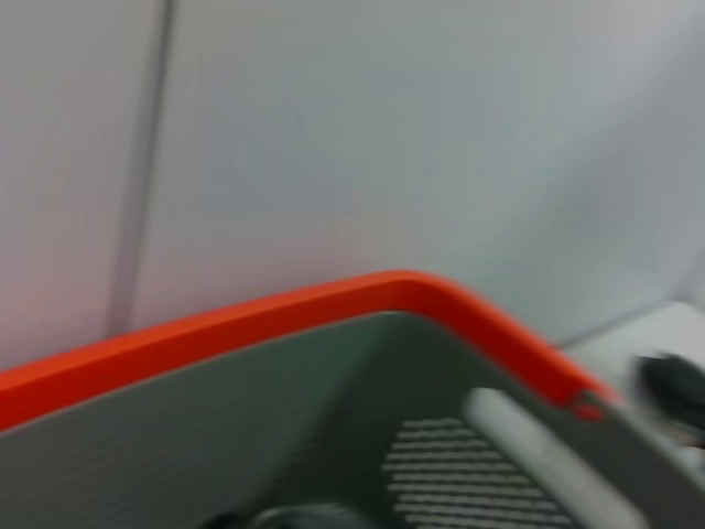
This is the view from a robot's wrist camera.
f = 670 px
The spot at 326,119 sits 0.338 m from the camera.
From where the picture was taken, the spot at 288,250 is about 0.379 m away.
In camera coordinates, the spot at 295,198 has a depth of 0.358 m.
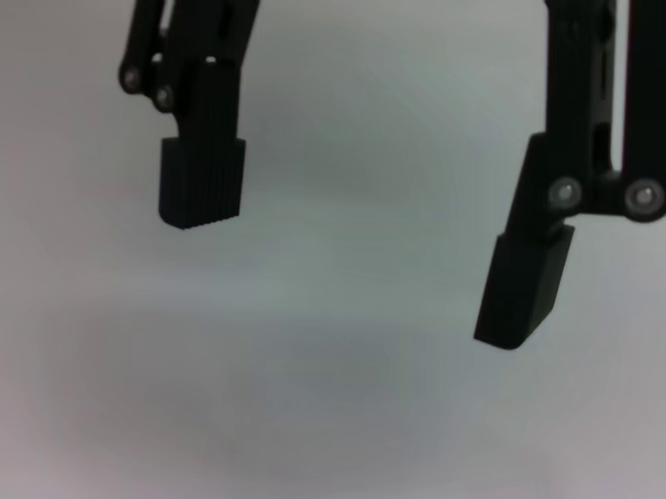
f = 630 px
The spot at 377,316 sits 0.210 m from the camera.
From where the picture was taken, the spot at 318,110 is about 0.231 m away.
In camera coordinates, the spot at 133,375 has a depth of 0.208 m.
